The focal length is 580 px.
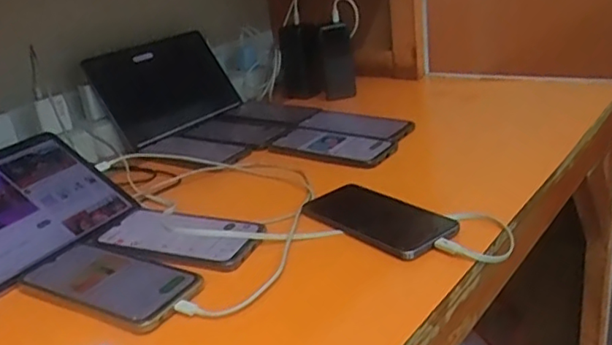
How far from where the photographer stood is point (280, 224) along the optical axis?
24.49 inches

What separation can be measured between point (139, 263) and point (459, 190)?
100.6 cm

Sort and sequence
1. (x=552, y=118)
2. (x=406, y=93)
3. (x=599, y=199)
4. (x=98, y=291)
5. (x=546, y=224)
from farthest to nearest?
(x=406, y=93)
(x=552, y=118)
(x=599, y=199)
(x=546, y=224)
(x=98, y=291)

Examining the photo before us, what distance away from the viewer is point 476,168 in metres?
1.299

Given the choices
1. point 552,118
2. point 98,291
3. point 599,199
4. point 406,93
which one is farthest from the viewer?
point 406,93

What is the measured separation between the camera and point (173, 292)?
1.637 ft

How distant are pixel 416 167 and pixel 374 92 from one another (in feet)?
0.885

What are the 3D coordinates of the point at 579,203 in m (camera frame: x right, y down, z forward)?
(0.415, 0.047, 0.887)

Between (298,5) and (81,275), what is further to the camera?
(298,5)

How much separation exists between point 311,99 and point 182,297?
602 mm

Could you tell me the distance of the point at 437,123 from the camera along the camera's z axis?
3.944ft

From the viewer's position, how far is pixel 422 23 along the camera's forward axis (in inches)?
41.10

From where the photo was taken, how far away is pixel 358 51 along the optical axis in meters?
1.143

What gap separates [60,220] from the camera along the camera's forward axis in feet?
2.036

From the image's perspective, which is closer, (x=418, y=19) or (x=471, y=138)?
(x=418, y=19)

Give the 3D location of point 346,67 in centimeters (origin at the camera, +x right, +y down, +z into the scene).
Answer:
(6.9, -17.9, 99.6)

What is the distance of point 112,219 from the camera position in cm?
63.5

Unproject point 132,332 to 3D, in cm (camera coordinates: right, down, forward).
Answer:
(-13.9, 12.9, 46.9)

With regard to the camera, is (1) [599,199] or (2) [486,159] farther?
(2) [486,159]

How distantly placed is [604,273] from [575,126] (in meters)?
0.254

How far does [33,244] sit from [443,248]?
403mm

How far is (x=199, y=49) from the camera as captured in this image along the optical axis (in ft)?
3.232

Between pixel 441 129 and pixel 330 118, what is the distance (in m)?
0.363
